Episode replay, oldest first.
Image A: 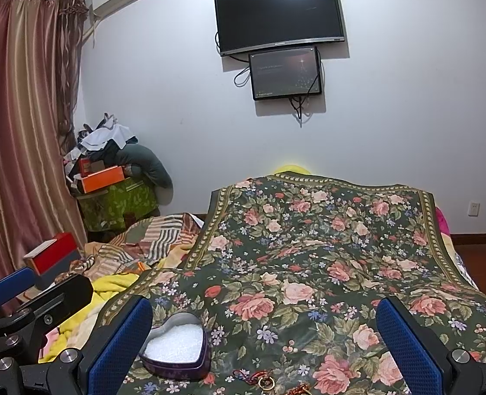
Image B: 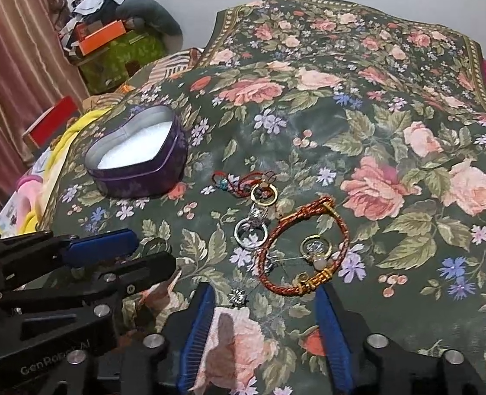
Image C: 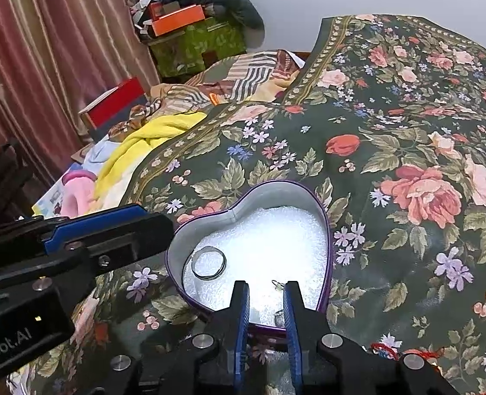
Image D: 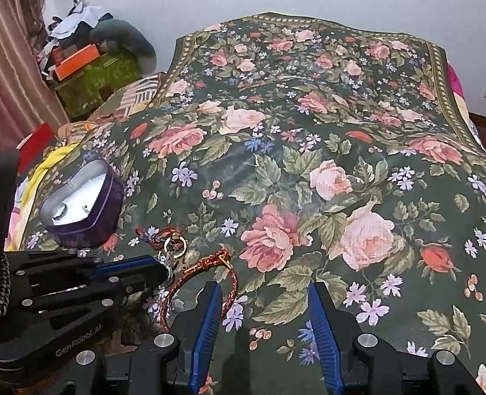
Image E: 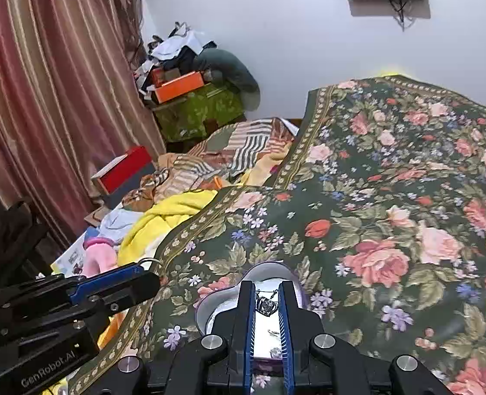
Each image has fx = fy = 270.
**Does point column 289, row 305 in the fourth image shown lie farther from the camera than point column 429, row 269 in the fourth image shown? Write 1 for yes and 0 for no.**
1

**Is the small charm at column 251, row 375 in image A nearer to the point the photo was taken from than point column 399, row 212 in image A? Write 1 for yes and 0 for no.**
1

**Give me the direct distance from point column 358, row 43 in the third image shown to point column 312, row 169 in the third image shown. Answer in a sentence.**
Point column 312, row 169 in the third image shown lies at a distance from point column 358, row 43 in the third image shown of about 425 millimeters.

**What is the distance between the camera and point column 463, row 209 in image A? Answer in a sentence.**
From the lens, point column 463, row 209 in image A is about 1284 millimeters away.

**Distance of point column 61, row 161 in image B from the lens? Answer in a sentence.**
Along the camera's viewing axis, point column 61, row 161 in image B is 353 millimeters out.

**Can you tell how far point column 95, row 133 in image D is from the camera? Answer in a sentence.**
The camera sees point column 95, row 133 in image D at a depth of 391 millimeters.

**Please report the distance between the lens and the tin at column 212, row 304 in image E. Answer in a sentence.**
The tin at column 212, row 304 in image E is at a depth of 230 millimeters.

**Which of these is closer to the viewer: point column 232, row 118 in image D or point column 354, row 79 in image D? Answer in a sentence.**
Point column 232, row 118 in image D and point column 354, row 79 in image D differ in depth, and the closer of them is point column 232, row 118 in image D.

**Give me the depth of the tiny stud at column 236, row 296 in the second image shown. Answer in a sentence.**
From the lens, the tiny stud at column 236, row 296 in the second image shown is about 141 millimeters away.

